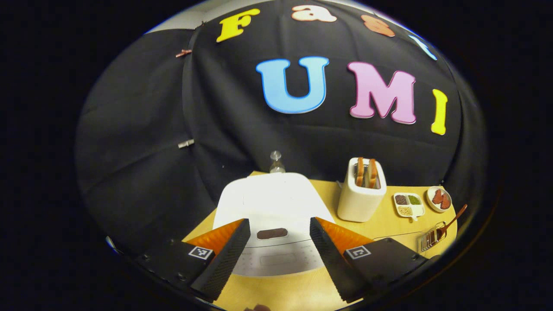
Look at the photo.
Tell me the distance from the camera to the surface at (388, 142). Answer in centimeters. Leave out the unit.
46.0

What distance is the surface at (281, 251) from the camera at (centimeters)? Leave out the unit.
16.9

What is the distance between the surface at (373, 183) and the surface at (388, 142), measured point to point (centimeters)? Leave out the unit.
30.7

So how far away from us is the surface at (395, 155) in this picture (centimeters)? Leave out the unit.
46.8

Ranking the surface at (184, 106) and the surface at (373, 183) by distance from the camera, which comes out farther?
surface at (184, 106)

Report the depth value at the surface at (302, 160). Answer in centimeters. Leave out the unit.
64.1

